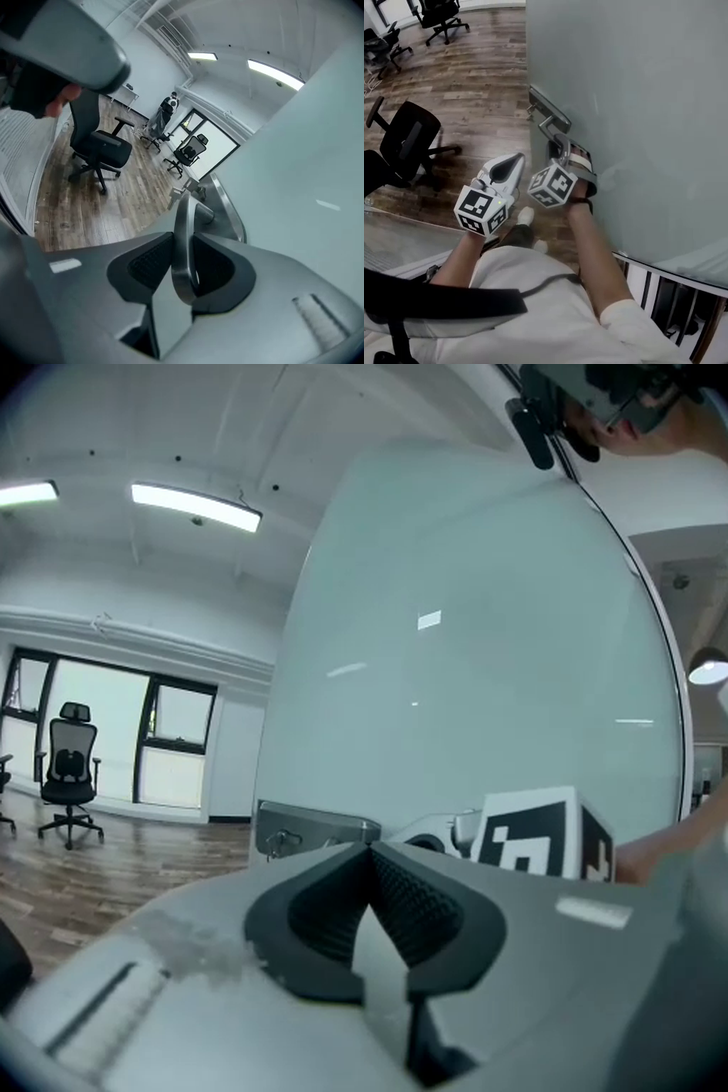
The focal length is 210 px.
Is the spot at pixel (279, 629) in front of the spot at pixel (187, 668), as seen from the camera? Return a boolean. False
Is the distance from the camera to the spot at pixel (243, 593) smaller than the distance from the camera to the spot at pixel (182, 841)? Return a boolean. False
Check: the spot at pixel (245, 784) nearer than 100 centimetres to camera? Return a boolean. False
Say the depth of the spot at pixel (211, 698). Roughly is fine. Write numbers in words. Two hundred thirty-one centimetres
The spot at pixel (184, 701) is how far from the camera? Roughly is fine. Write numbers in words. Two hundred fourteen centimetres
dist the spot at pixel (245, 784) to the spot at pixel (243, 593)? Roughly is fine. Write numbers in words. Two hundred thirty-six centimetres
